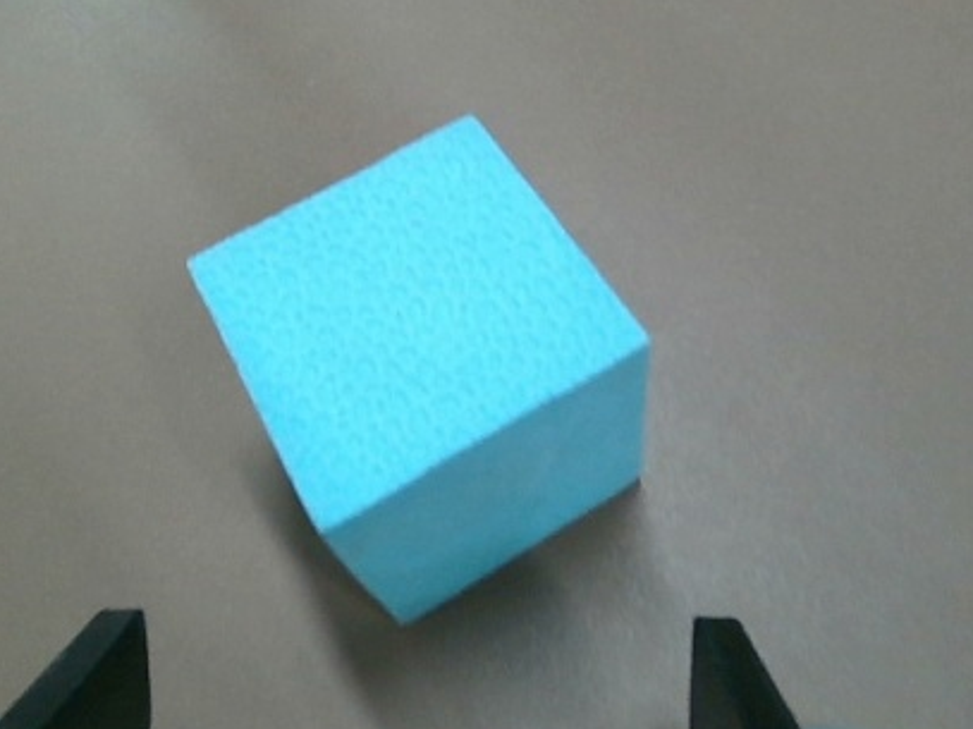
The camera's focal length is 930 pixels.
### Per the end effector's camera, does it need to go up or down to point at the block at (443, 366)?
up

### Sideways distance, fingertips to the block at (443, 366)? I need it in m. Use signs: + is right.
0.004

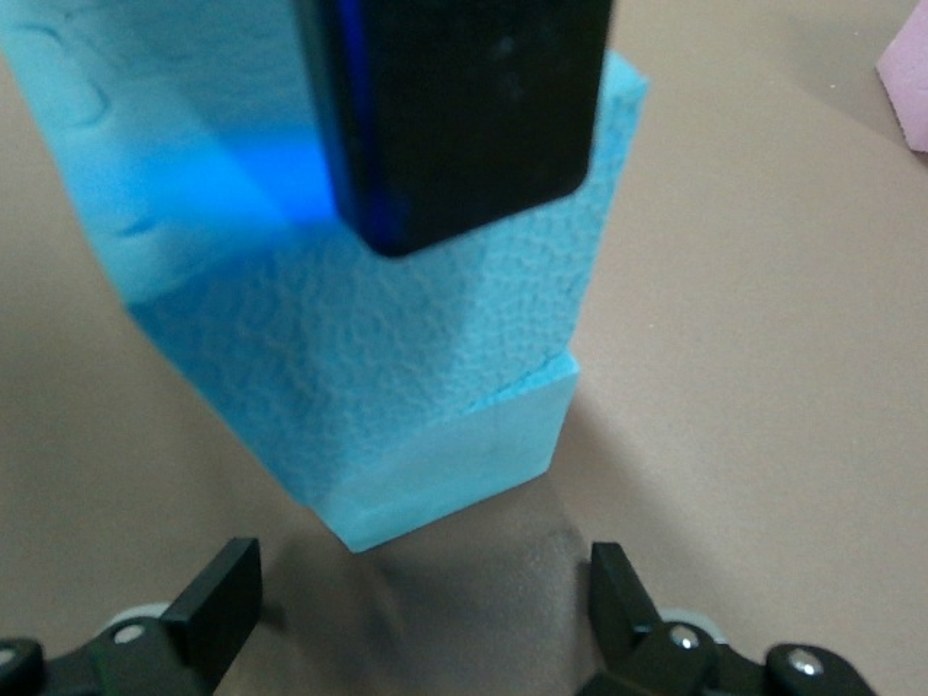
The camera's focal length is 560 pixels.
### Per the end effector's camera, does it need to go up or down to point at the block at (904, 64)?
up

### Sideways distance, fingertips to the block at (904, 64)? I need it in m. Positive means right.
0.203

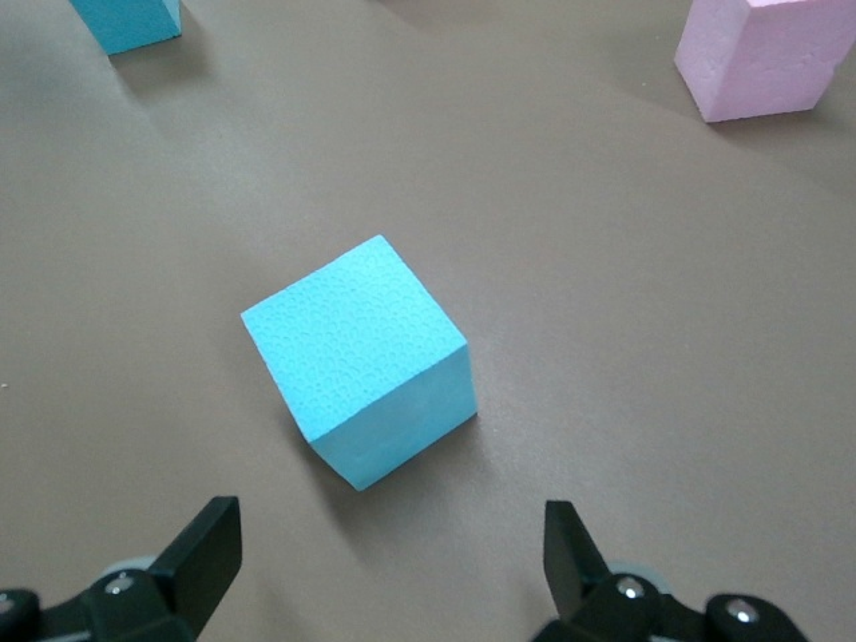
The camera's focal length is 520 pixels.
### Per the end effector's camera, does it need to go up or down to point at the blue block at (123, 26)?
up

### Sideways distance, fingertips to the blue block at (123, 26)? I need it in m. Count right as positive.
-0.218

